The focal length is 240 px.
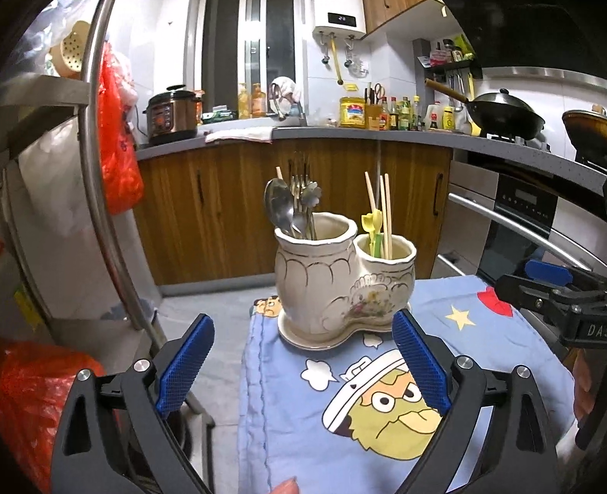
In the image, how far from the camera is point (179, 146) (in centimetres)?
83.7

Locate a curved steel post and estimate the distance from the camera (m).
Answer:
[103, 212], 0.269 m

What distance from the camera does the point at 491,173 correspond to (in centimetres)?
46.6

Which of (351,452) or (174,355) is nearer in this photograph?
(174,355)

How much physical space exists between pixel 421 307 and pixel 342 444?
24.1cm

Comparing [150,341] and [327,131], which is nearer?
[150,341]

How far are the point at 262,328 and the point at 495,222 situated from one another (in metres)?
0.626

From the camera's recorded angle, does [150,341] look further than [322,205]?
No

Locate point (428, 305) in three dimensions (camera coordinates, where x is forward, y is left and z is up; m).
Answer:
(0.332, -0.199, -0.092)

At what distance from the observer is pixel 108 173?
559 mm

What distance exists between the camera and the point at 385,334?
0.295m

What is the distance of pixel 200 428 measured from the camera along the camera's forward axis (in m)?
0.502

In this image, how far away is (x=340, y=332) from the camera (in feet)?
0.894

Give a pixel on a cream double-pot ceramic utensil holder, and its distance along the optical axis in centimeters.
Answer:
[335, 289], 22.8 centimeters

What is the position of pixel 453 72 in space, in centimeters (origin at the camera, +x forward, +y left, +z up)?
(87.6, -85.7, 100.7)

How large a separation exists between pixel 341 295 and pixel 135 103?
98.8 centimetres

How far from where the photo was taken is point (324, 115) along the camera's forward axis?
52.40 inches

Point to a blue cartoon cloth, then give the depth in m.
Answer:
(381, 400), 0.205 m

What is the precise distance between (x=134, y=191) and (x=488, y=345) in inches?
41.09

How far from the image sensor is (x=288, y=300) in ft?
0.809
